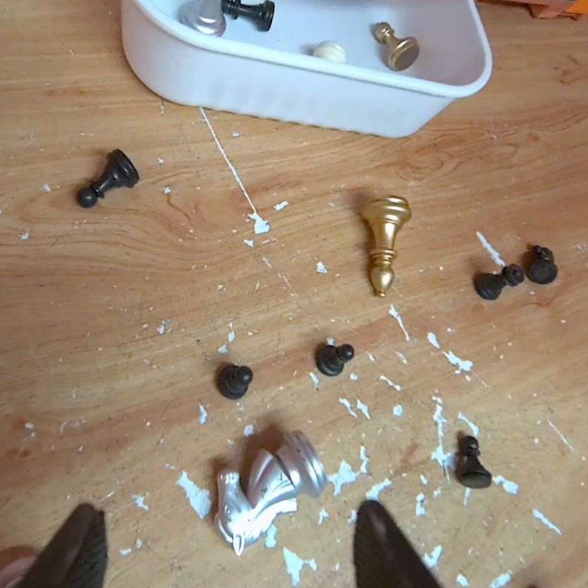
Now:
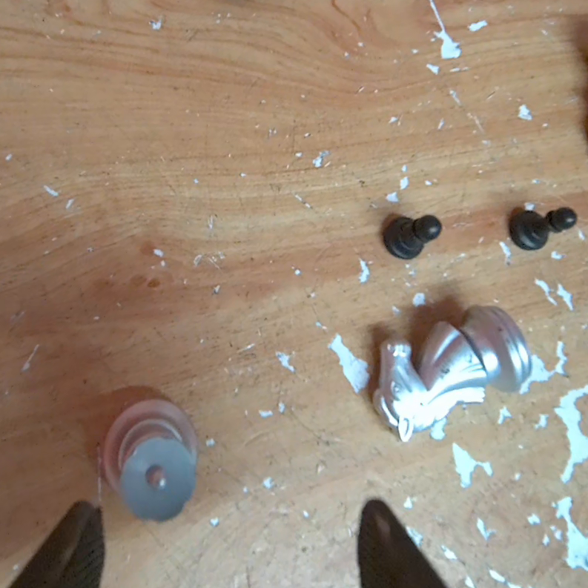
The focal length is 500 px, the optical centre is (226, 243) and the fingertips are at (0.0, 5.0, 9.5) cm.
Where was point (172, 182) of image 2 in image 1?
[40, 364]
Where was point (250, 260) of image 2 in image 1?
[108, 420]
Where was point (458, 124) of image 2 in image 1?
[271, 283]
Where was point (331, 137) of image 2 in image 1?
[171, 308]
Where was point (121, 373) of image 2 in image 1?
out of view
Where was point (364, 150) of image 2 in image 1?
[198, 315]
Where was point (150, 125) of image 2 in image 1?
[20, 319]
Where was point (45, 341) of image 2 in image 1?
out of view
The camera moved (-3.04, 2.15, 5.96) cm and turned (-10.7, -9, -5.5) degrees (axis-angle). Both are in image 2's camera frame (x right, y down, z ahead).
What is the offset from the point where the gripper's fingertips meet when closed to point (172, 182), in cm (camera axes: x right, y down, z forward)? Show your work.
Match in image 1: (40, 364)
Lens distortion: small, but non-square pixels can throw off triangulation
Depth by eye ≈ 18.1 cm
Right of the camera = (x − centre x) × depth ÷ focal length = (172 − 226) × 18.1 ÷ 500 = -2.0 cm
Down from the camera = (y − centre y) × depth ÷ focal length = (182 − 243) × 18.1 ÷ 500 = -2.2 cm
From the fingertips = (right, down, depth) − fingertips = (-2.0, -2.2, 18.1) − (0.0, 5.0, 9.5) = (-2.0, -7.2, 8.6) cm
Between the fingers? no
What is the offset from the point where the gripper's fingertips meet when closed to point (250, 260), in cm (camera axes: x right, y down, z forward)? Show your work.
Match in image 1: (108, 420)
Lens distortion: small
Without the rotation = (108, 420) rotated by (10.7, 9, 5.5) degrees = (181, 310)
Disparity in x = 181 − 250 = -69 px
Pixels from centre = 181 − 226 = -45 px
Depth = (focal length × move right − pixels from centre × move ahead) ÷ disparity = (500 × (-3.04) − (-45) × 5.96) ÷ (-69) = (-1520 − (-268.2)) ÷ (-69) = -1251.8 ÷ (-69) = 18.1 cm
Right of the camera = (x − centre x) × depth ÷ focal length = (250 − 226) × 18.1 ÷ 500 = 0.9 cm
Down from the camera = (y − centre y) × depth ÷ focal length = (260 − 243) × 18.1 ÷ 500 = 0.6 cm
From the fingertips = (right, down, depth) − fingertips = (0.9, 0.6, 18.1) − (0.0, 5.0, 9.5) = (0.9, -4.4, 8.6) cm
Between the fingers? no
